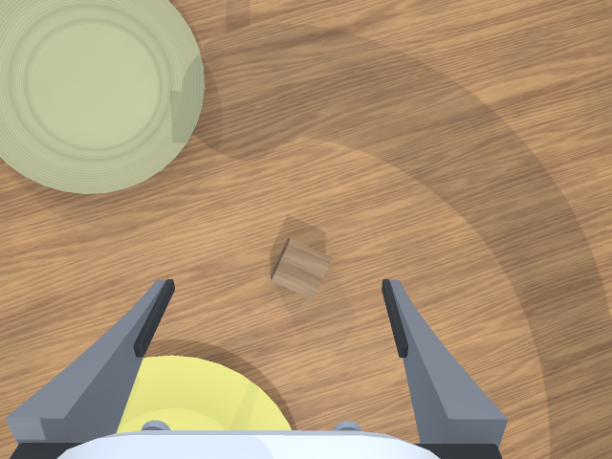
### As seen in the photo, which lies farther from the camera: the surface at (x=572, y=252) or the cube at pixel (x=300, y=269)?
the surface at (x=572, y=252)

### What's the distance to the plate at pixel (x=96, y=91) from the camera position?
292 mm

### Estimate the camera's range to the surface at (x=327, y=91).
312 mm

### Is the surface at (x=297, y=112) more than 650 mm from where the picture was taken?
no

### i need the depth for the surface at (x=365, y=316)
315 mm

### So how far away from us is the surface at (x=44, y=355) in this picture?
293 mm

